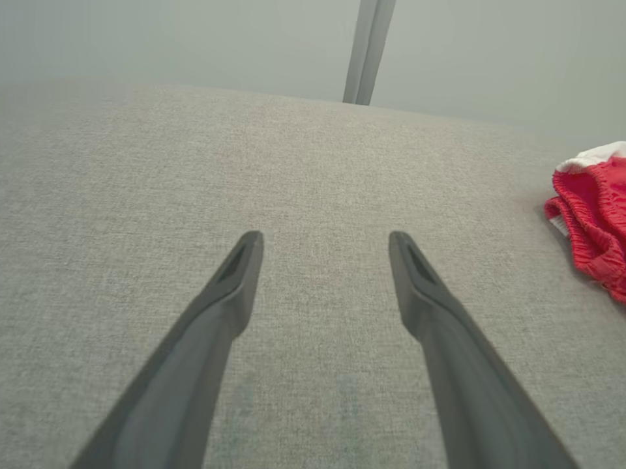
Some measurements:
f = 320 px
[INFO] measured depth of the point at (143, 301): 166 millimetres.
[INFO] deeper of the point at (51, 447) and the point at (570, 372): The point at (570, 372).
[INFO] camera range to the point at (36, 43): 611 millimetres.
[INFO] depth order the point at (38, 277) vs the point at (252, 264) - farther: The point at (38, 277).
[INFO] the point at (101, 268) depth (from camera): 176 millimetres.
